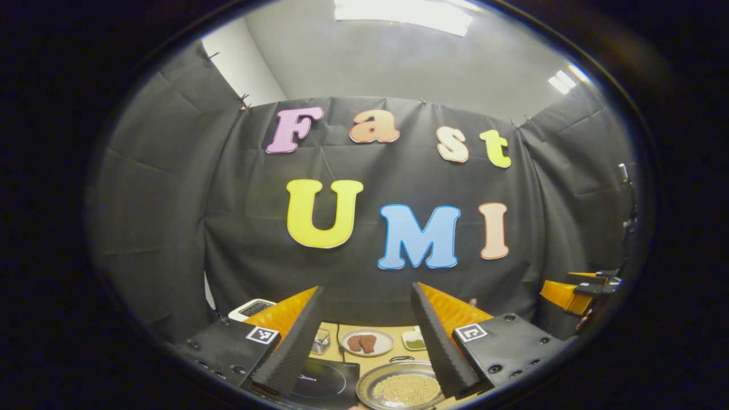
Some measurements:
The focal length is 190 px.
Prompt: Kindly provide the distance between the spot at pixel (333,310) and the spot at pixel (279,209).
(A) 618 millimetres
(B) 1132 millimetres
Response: (A)

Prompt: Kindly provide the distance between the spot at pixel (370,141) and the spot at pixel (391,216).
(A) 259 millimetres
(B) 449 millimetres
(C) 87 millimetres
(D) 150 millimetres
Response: (B)

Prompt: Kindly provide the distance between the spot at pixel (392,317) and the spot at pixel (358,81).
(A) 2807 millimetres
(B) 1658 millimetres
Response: (A)

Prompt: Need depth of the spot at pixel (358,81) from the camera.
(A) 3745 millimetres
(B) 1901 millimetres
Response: (B)

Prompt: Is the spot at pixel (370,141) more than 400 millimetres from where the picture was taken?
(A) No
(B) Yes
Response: (B)

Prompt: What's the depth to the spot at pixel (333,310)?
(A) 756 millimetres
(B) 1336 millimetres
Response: (A)

